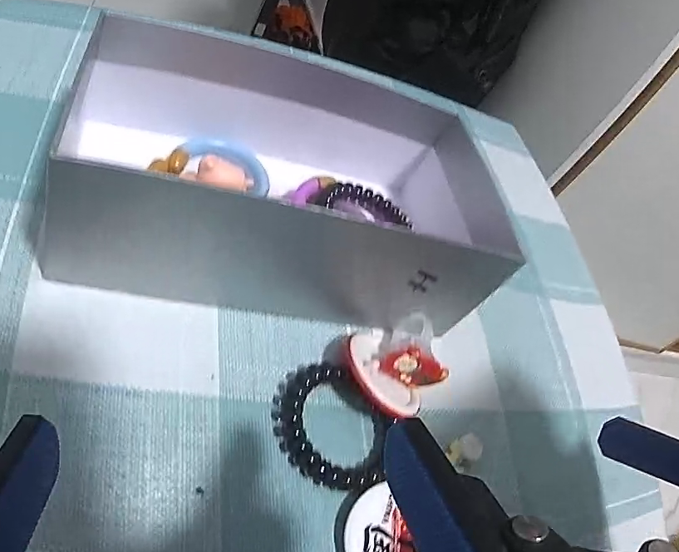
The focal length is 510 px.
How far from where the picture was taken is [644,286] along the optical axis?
0.77 m

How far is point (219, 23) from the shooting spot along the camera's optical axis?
1158 millimetres

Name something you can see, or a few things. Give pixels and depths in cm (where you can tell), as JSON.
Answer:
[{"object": "badge", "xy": [394, 375], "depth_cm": 20.6}, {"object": "table", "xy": [71, 394], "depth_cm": 14.8}, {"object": "box", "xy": [269, 244], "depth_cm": 17.0}, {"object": "toy", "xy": [210, 166], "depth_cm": 21.0}, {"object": "bracelet", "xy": [322, 425]}]

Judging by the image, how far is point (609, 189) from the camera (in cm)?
54.3

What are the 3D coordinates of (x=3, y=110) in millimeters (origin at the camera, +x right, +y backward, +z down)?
(-156, -198, -83)

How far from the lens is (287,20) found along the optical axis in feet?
3.66

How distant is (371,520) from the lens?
0.17 meters

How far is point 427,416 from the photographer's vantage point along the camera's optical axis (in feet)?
0.71

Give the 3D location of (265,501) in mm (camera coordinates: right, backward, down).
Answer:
(-23, -162, 77)

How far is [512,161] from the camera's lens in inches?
15.91

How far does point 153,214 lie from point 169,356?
55 mm

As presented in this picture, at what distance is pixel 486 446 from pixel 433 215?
0.12 meters

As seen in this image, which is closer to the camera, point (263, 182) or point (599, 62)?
point (263, 182)

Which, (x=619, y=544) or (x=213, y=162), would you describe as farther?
(x=619, y=544)

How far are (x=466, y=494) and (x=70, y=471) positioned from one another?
0.388 feet

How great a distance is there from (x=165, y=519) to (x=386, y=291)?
11.8 cm

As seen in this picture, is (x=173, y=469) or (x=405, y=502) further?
(x=173, y=469)

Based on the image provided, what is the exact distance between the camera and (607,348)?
32.2 centimetres
